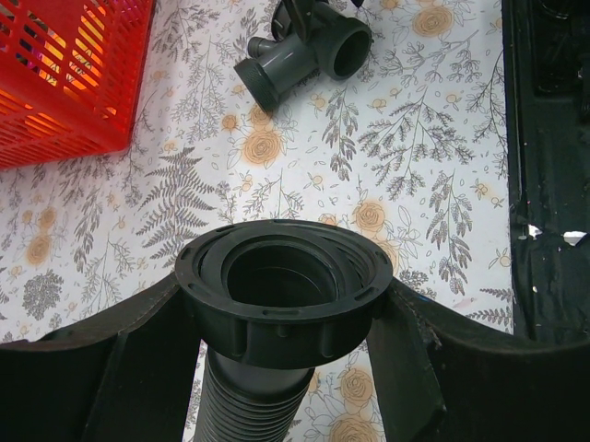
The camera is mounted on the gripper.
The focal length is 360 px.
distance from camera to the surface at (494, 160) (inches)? 12.4 in.
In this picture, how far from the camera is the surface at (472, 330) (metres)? 0.080 m.
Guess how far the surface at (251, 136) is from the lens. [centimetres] 40.1 cm.
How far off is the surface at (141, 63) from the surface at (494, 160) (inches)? 17.4 in.
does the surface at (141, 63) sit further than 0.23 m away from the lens Yes.
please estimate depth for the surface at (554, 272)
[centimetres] 27.8 cm.
